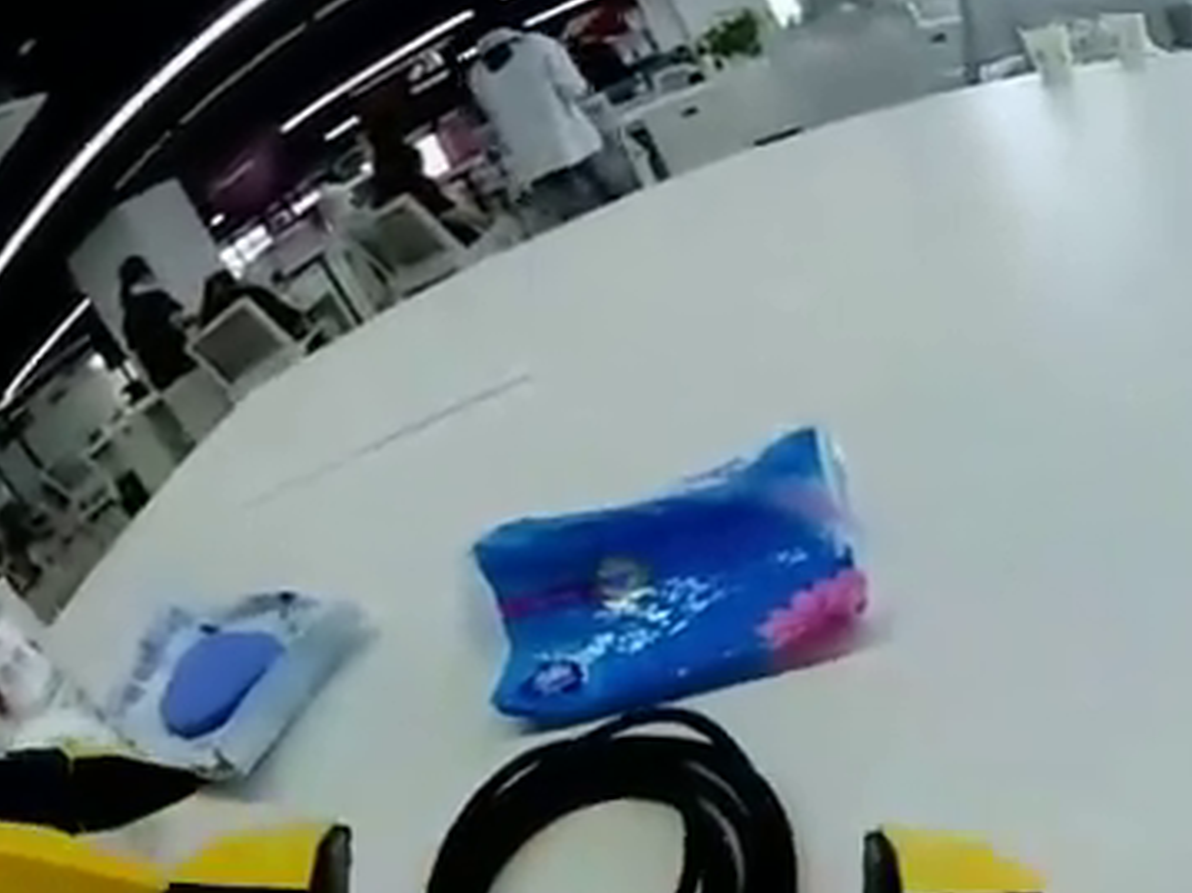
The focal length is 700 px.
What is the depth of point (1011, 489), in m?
0.213
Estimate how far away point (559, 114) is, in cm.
234.1
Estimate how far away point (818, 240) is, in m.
0.479
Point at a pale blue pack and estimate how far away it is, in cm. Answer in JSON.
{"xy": [227, 672], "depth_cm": 34.2}
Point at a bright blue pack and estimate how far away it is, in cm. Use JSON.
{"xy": [679, 575], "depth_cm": 24.3}
